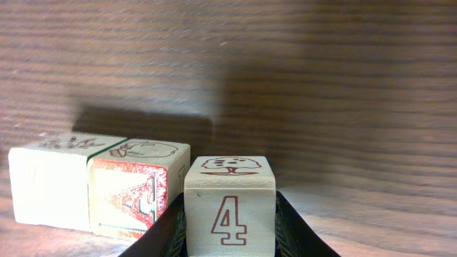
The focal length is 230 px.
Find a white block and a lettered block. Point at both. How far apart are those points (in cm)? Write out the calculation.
White block: at (48, 170), depth ~ 8.3 cm
Lettered block: at (229, 183), depth ~ 7.9 cm
Offset across the image ~ 6.6 cm
Depth offset = 8.3 - 7.9 = 0.4 cm
Straight-line distance = sqrt(offset across the image**2 + depth offset**2) = sqrt(6.6**2 + 0.4**2) = 6.6 cm
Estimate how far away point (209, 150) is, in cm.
10.6
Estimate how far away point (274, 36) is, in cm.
9.5
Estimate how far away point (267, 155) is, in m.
0.104
